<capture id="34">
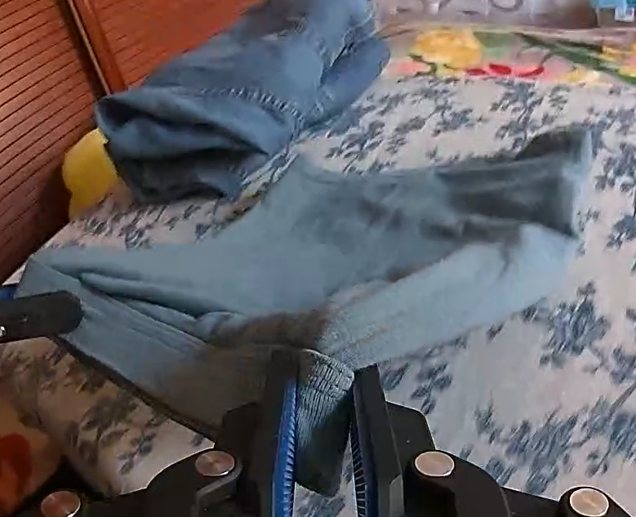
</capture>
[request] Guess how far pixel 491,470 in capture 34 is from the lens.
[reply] The distance from the camera to pixel 491,470 in capture 34 is 20.5 cm.
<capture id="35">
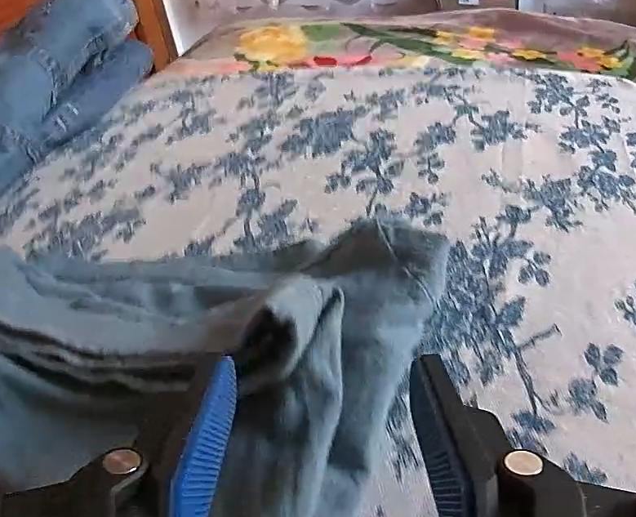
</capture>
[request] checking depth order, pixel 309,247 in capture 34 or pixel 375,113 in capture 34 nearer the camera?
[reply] Between pixel 309,247 in capture 34 and pixel 375,113 in capture 34, the lens is nearest to pixel 309,247 in capture 34.
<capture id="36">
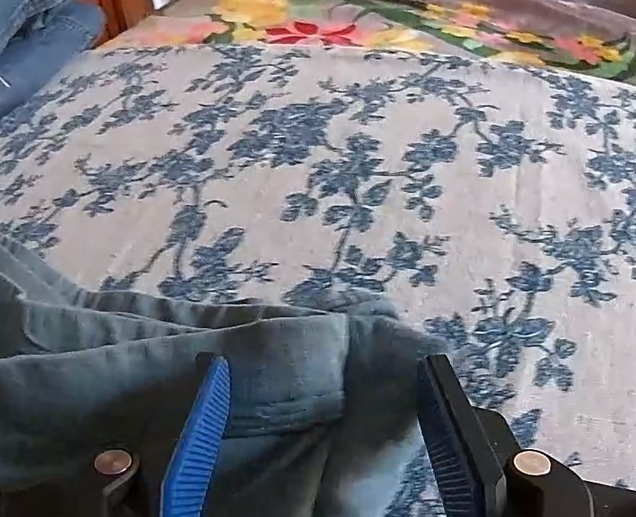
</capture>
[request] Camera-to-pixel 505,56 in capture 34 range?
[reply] Pixel 505,56 in capture 34 is at a depth of 120.0 cm.
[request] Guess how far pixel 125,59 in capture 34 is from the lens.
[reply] The range from the camera to pixel 125,59 in capture 34 is 94.4 cm.
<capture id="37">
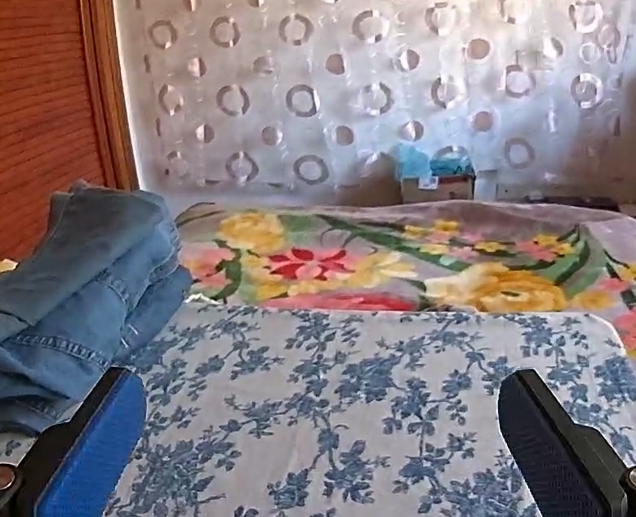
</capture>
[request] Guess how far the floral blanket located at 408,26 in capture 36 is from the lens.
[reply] The camera is separated from the floral blanket located at 408,26 in capture 36 by 104.3 cm.
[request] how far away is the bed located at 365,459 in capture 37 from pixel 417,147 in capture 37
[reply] The bed located at 365,459 in capture 37 lies at a distance from pixel 417,147 in capture 37 of about 198.7 cm.
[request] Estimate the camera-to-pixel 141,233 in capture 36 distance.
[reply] The distance from the camera to pixel 141,233 in capture 36 is 22.9 cm.
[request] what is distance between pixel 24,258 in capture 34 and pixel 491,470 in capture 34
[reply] Pixel 491,470 in capture 34 lies at a distance from pixel 24,258 in capture 34 of about 91.8 cm.
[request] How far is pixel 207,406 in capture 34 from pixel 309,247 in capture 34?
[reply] From pixel 207,406 in capture 34 to pixel 309,247 in capture 34 it is 17.2 cm.
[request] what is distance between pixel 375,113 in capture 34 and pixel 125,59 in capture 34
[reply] Between pixel 375,113 in capture 34 and pixel 125,59 in capture 34, the distance is 69.9 cm.
